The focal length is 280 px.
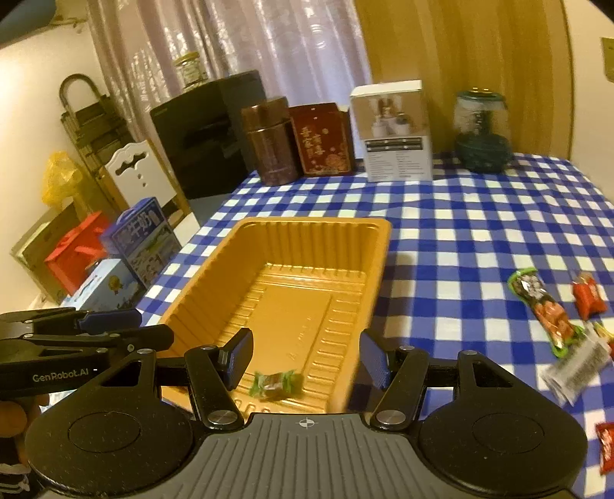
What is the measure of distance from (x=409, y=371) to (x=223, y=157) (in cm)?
91.5

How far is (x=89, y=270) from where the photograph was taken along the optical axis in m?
0.884

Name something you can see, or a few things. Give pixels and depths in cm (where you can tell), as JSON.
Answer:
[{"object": "checked tablecloth", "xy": [461, 215], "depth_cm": 40.5}, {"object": "small red candy", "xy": [589, 296]}, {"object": "long green-ended snack stick", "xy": [543, 309], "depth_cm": 22.2}, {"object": "green-wrapped candy", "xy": [275, 383], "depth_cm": 25.9}]

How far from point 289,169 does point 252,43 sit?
1.184 metres

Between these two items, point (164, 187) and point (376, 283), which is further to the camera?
point (164, 187)

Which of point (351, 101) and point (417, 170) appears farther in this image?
point (417, 170)

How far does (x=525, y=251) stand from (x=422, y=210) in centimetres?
18.6

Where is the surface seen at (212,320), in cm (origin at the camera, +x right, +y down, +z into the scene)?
(-11.5, 6.6, 33.6)

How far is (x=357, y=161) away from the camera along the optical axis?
2.110 feet

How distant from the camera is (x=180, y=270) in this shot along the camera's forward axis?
0.472 meters

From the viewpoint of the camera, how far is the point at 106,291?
0.705 m

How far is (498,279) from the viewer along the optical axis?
294mm

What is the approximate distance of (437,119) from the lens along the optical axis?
1.775 feet

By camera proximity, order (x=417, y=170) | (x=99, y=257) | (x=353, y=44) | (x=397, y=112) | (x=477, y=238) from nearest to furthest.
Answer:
(x=477, y=238) < (x=397, y=112) < (x=417, y=170) < (x=99, y=257) < (x=353, y=44)

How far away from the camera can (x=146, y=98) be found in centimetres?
152.3

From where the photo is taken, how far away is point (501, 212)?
38.5 cm

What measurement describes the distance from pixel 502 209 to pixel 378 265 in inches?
11.51

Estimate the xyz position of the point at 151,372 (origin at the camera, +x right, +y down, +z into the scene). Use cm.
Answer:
(-4.5, 3.1, 7.1)
